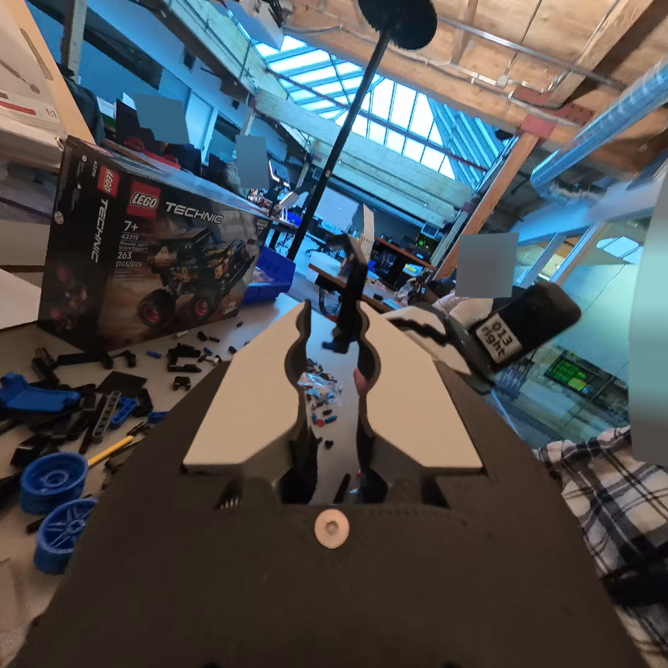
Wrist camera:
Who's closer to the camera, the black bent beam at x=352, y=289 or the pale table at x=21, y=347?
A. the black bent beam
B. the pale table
A
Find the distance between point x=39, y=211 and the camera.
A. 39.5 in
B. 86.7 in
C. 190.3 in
B
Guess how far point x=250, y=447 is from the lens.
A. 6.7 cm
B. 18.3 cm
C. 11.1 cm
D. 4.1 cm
A
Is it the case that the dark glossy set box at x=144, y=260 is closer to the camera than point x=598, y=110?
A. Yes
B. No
A
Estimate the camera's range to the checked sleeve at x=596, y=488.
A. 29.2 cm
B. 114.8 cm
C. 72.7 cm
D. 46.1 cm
A
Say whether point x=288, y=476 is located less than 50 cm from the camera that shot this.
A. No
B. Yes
B
